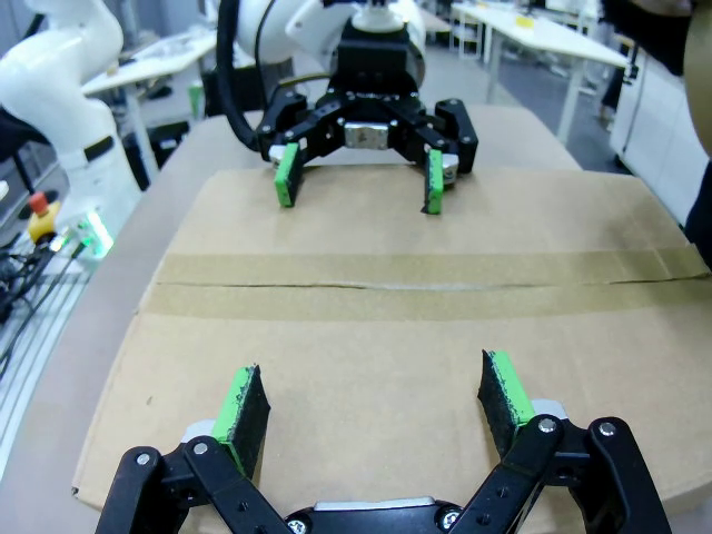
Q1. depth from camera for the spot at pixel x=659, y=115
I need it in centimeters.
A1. About 170.1cm.

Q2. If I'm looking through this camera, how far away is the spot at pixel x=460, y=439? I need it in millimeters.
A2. Roughly 133mm.

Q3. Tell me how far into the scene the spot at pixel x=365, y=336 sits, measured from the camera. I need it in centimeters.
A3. Somewhere near 17.0cm.

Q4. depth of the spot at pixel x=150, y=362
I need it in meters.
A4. About 0.163m.

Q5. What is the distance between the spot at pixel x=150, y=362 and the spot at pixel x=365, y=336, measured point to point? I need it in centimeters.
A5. Estimated: 9.7cm.

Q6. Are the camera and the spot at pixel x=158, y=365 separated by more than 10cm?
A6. yep

